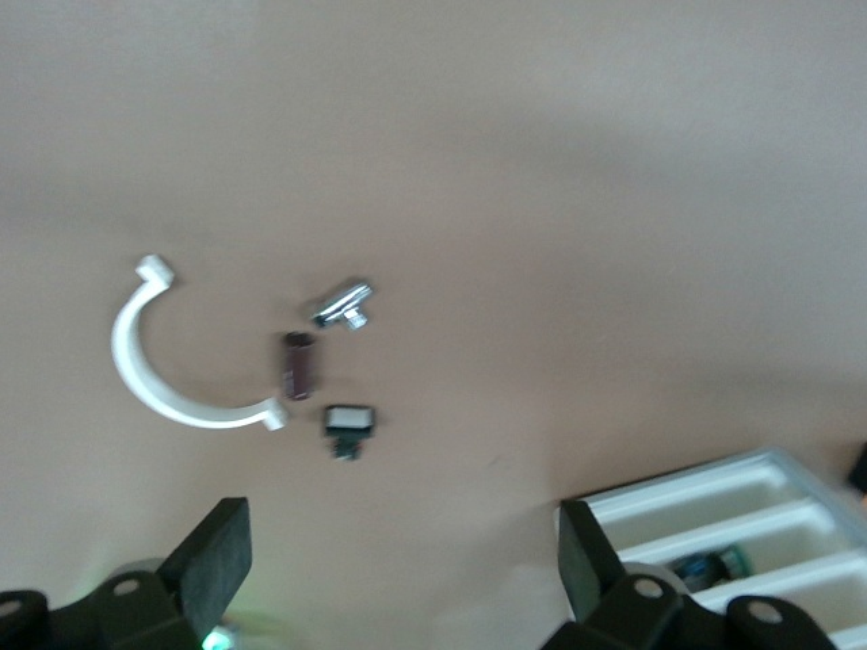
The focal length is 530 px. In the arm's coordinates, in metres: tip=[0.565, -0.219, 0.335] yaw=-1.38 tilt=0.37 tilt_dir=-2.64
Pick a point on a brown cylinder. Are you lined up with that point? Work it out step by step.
Brown cylinder: pixel (300, 344)
Spot straight below the gripper: (379, 240)
Offset right in the picture ≈ -0.079 m
Offset up in the picture ≈ -0.091 m
Picture right, in the arm's axes = (cos(yaw), sin(yaw)) = (cos(-1.38), sin(-1.38)) = (0.190, -0.982)
Picture up, in the arm's axes = (-sin(yaw), cos(yaw)) = (0.982, 0.190)
Move = offset right * picture right + offset up * picture up = -0.079 * (0.190, -0.982) + (-0.091) * (0.982, 0.190) = (-0.104, 0.060) m
New position = tip + move = (0.565, -0.219) + (-0.104, 0.060) = (0.461, -0.159) m
Distance to move = sqrt((-0.104)^2 + 0.060^2) = 0.120 m
Lined up (within 0.02 m)? 0.120 >= 0.02, so no
